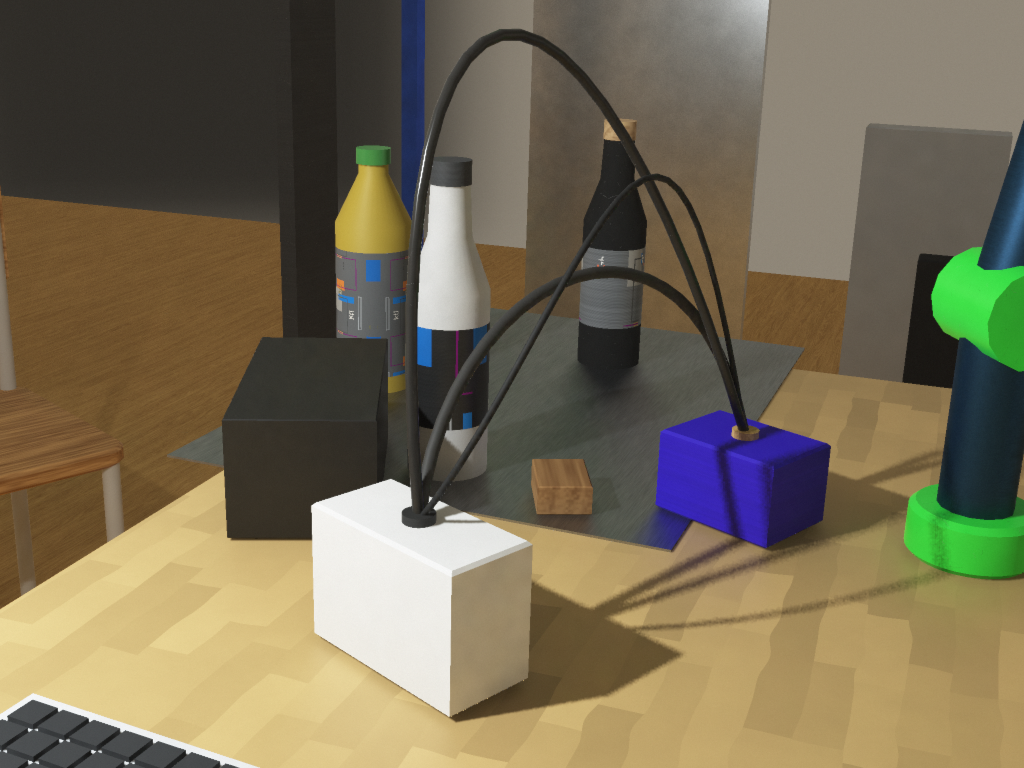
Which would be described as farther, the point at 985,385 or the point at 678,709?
the point at 985,385

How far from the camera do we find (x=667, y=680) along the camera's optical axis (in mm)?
674

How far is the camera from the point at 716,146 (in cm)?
302.4

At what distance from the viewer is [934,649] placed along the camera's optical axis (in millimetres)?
713

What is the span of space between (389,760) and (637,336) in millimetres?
675

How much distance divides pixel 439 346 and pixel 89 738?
0.394 meters

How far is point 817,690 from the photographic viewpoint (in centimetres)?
66.8

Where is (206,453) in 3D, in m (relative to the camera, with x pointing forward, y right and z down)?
(0.966, -0.234, 0.053)

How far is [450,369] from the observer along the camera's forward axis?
89.9 centimetres

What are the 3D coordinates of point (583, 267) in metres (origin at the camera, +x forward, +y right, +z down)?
(1.195, 0.068, -0.110)

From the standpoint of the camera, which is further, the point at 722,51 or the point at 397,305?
the point at 722,51

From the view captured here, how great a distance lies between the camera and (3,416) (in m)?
2.105

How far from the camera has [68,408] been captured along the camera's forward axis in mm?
3527

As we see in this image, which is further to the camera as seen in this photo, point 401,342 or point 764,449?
point 401,342

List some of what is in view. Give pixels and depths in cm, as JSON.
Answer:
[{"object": "box", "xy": [303, 431], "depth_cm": 80.2}, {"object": "block", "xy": [561, 487], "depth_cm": 86.6}]

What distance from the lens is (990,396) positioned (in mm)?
779

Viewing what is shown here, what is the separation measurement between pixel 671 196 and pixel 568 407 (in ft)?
6.848

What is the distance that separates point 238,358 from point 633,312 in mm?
2999
